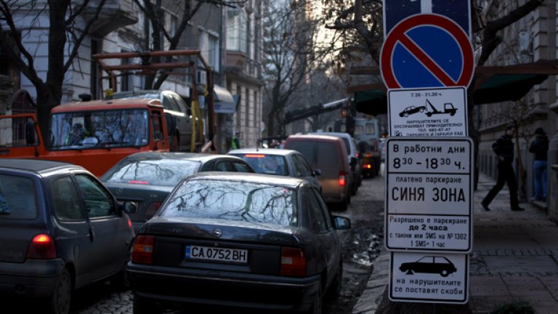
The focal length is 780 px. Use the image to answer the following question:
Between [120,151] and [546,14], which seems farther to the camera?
[546,14]

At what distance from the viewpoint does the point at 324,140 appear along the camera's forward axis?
2083 cm

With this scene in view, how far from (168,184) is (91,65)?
1871cm

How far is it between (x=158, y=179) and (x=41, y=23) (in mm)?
16784

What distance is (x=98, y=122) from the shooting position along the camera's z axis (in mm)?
15367

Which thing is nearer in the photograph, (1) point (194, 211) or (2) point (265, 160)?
(1) point (194, 211)

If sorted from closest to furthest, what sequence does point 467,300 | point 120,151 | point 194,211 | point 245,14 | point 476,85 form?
point 467,300 < point 194,211 < point 476,85 < point 120,151 < point 245,14

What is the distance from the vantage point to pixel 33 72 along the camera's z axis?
638 inches

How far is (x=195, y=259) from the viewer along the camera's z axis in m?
6.64

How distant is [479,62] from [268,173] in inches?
196

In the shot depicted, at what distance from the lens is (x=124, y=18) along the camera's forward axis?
87.9 ft

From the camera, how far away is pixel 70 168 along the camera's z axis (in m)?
8.17

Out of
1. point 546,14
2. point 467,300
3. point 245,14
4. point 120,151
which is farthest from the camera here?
point 245,14

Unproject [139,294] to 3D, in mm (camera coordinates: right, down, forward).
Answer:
(-1200, 1175, 6711)

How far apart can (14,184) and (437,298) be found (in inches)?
159

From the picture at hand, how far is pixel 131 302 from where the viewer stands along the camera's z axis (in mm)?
8594

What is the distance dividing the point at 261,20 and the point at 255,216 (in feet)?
137

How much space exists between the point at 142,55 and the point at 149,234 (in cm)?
1265

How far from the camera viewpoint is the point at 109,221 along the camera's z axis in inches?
337

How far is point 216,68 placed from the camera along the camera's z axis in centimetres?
4669

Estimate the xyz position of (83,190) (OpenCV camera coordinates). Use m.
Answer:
(-2.08, 0.35, 8.32)

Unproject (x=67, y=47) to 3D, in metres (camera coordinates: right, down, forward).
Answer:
(-6.95, -3.59, 25.69)
